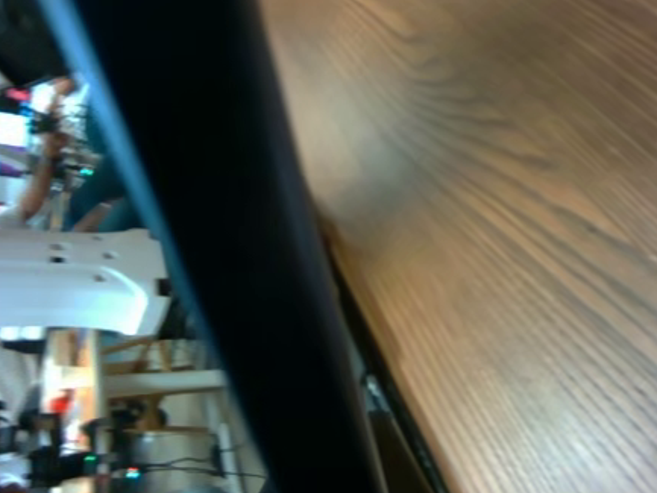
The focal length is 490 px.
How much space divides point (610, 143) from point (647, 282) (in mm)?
80

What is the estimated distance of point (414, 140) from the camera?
40.1 centimetres

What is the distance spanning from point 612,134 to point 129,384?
6.176 ft

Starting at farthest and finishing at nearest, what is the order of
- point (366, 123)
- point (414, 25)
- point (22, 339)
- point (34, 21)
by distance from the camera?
1. point (22, 339)
2. point (366, 123)
3. point (414, 25)
4. point (34, 21)

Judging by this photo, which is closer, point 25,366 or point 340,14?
point 340,14

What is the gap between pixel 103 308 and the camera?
340 mm

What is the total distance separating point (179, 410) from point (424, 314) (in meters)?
3.021

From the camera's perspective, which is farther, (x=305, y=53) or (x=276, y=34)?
(x=276, y=34)

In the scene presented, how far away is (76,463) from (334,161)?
1247mm

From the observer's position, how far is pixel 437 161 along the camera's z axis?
37.7 centimetres

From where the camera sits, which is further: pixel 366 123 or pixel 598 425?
pixel 366 123

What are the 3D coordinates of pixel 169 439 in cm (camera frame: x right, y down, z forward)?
(-92.8, 113.1, 292.6)

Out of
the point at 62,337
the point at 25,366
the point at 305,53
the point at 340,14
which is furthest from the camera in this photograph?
the point at 25,366

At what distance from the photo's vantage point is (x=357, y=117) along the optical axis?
0.472m

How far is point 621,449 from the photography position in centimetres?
24.4

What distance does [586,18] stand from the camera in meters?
0.285

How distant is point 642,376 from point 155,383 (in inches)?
74.68

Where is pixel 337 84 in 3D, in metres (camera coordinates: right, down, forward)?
(0.010, -0.166, 0.507)

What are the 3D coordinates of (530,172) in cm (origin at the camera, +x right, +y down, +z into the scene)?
(12.9, -4.8, 30.6)

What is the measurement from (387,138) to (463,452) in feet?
0.855

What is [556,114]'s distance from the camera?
295 millimetres

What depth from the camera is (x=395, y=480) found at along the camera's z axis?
0.212ft

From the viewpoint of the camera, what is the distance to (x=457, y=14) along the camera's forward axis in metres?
0.376
